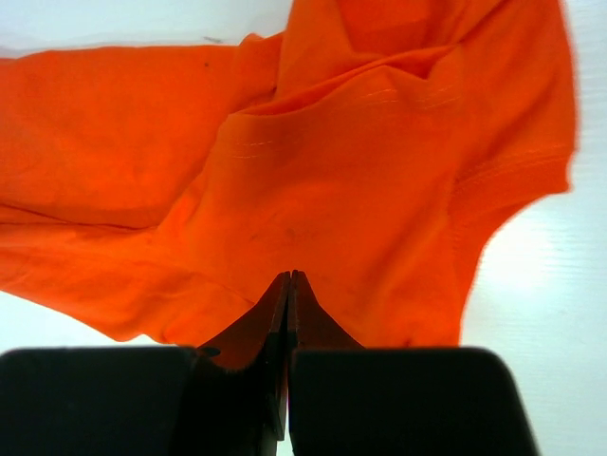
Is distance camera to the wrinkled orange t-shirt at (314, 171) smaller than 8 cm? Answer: no
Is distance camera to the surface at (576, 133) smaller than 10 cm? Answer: no
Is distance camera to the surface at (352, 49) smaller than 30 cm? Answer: yes
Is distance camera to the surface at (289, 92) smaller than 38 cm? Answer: yes
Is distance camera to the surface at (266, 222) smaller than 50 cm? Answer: yes
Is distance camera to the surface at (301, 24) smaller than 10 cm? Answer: no
